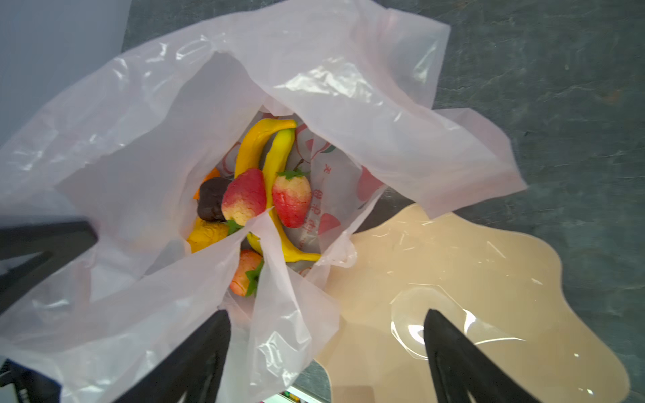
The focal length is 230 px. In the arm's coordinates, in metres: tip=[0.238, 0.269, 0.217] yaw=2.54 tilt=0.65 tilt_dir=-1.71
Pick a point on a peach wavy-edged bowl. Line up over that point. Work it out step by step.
Peach wavy-edged bowl: at (489, 279)
Going straight down, the gripper lands at: (375, 253)
Gap right in the picture ≈ 0.115 m
Gap up in the picture ≈ -0.016 m
Picture right, in the arm's axes = (cos(yaw), sin(yaw)) = (cos(2.54), sin(2.54)) = (-0.824, 0.566)
Picture up, in the arm's axes = (-sin(yaw), cos(yaw)) = (-0.566, -0.824)
Move = gap right × picture right + gap up × picture up = 0.115 × (-0.824, 0.566) + (-0.016) × (-0.566, -0.824) = (-0.086, 0.078) m
Target = tip + move = (0.238, 0.269) + (-0.086, 0.078) = (0.152, 0.347) m
Distance to move = √((-0.086)² + 0.078²) = 0.116 m
Lined up to begin with (within 0.02 m)? 0.116 ≥ 0.02, so no
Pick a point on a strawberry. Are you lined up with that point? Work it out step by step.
Strawberry: at (244, 272)
Going straight down, the gripper lands at: (375, 253)
Gap right in the picture ≈ -0.158 m
Gap up in the picture ≈ -0.020 m
Picture right, in the arm's axes = (cos(yaw), sin(yaw)) = (cos(2.54), sin(2.54)) = (-0.824, 0.566)
Picture up, in the arm's axes = (-sin(yaw), cos(yaw)) = (-0.566, -0.824)
Move = gap right × picture right + gap up × picture up = -0.158 × (-0.824, 0.566) + (-0.020) × (-0.566, -0.824) = (0.142, -0.073) m
Target = tip + move = (0.238, 0.269) + (0.142, -0.073) = (0.380, 0.196) m
Distance to move = √(0.142² + (-0.073)²) = 0.160 m
Lined up (within 0.02 m)? 0.160 ≥ 0.02, so no
